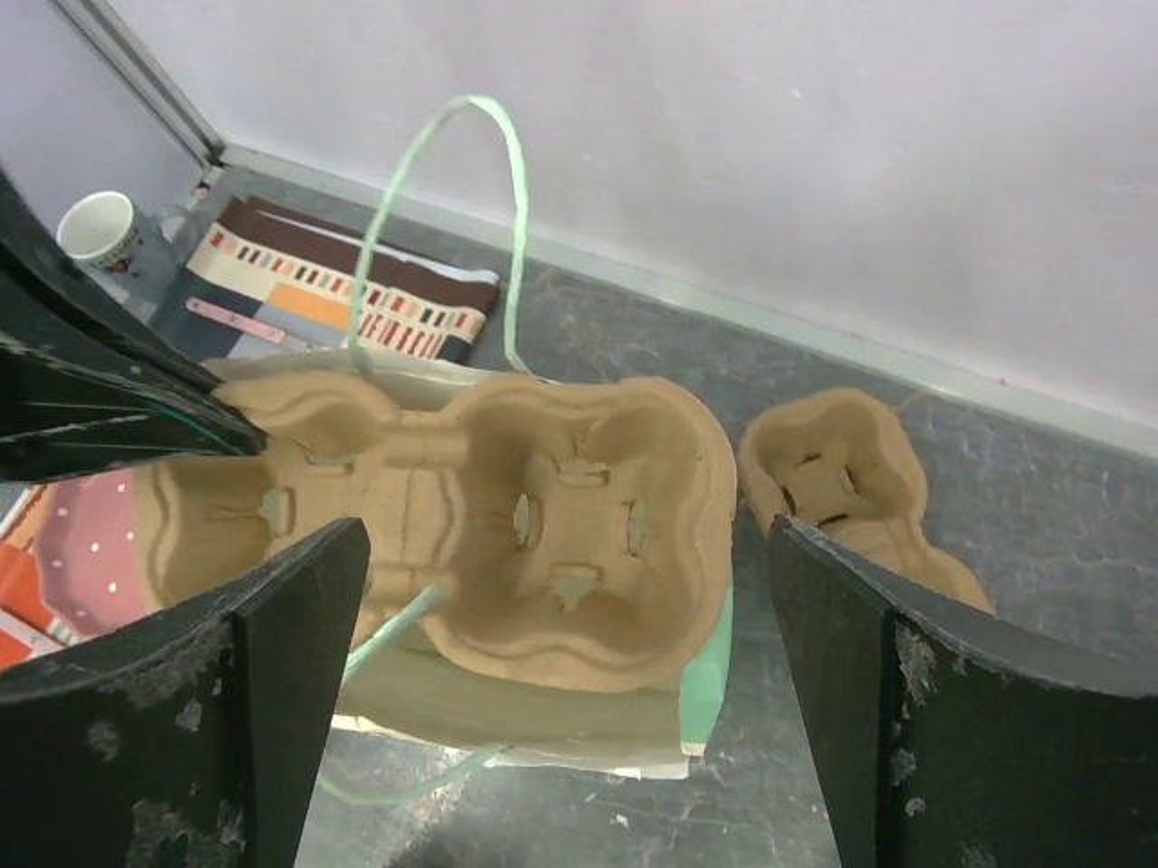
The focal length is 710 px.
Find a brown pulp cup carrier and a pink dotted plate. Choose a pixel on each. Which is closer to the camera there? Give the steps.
Brown pulp cup carrier: pixel (569, 510), depth ≈ 27.8 cm
Pink dotted plate: pixel (85, 561), depth ≈ 55.9 cm
Compare the depths: 27.8 < 55.9
Closer: brown pulp cup carrier
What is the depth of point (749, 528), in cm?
49.5
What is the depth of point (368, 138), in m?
0.617
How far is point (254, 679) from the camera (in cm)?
9.7
